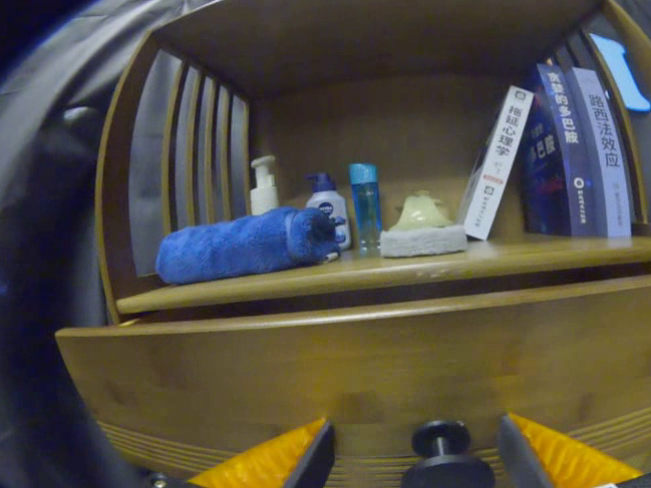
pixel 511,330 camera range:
4.6 inches
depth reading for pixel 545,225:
14.7 inches
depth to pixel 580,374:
4.3 inches
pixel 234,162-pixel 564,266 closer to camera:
pixel 564,266
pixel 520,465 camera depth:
3.1 inches
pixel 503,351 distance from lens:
4.7 inches
